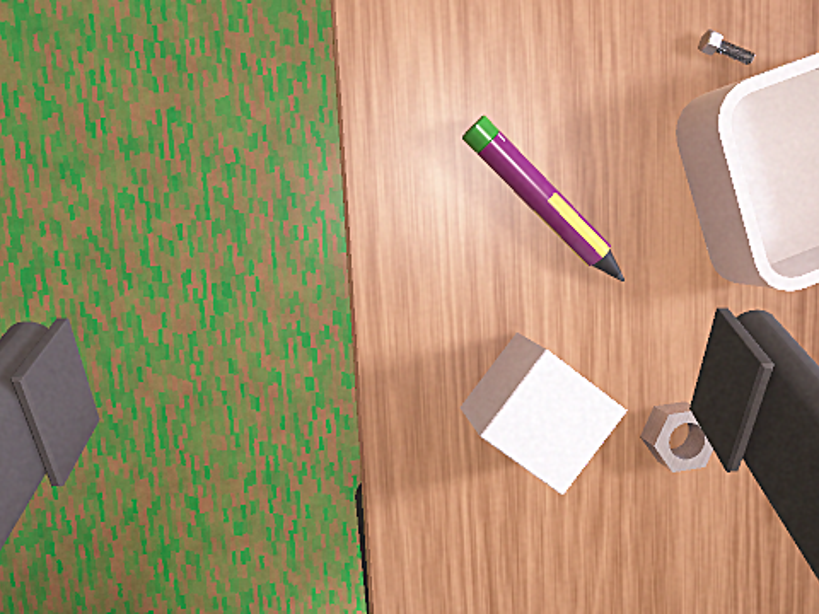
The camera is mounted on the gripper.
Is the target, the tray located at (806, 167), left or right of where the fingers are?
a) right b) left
a
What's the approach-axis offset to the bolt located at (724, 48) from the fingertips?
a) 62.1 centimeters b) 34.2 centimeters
b
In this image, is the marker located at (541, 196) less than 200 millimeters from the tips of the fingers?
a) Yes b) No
b
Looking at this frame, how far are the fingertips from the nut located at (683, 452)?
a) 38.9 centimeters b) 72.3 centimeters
a
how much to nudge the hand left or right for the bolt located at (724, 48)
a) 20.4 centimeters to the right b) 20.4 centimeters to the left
a
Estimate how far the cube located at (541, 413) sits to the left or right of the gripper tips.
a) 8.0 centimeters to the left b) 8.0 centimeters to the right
b
